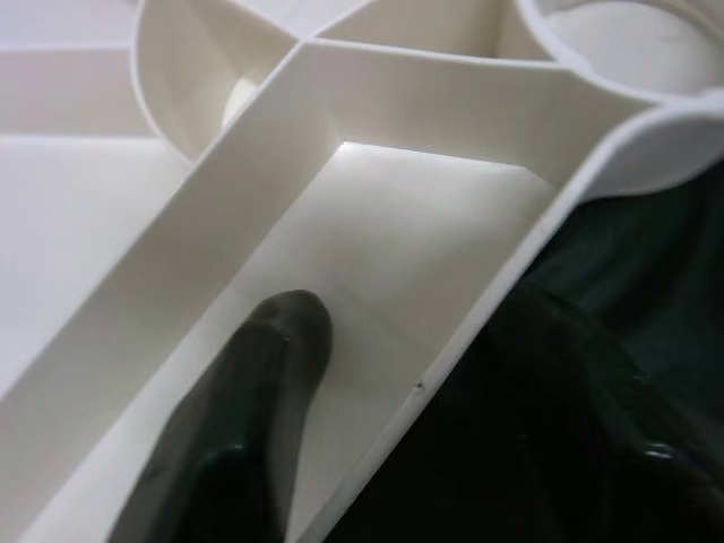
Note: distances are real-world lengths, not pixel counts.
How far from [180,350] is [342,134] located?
0.07 meters

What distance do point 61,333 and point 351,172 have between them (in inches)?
3.00

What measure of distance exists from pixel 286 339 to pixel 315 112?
6.4cm

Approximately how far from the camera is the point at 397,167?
0.12 m

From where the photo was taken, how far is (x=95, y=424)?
0.11 metres

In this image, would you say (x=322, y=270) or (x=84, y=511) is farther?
(x=322, y=270)

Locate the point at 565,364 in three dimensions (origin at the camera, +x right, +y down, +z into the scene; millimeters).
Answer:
(28, 14, 66)

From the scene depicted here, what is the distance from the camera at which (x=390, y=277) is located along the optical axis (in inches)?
4.36

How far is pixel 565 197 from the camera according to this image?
69 mm

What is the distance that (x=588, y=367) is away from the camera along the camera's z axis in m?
0.06

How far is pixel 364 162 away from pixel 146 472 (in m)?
0.08

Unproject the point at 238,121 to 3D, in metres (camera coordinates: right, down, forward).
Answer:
(-0.031, -0.036, 0.110)

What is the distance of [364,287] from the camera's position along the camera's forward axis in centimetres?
11.1

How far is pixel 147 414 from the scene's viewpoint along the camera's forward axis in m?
0.10

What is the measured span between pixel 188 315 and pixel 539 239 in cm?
8.4

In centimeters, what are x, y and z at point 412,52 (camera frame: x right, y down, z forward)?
(0.9, -4.1, 8.6)

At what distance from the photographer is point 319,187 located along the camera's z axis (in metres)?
0.12

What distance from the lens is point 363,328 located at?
0.10 m

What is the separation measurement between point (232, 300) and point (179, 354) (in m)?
0.02
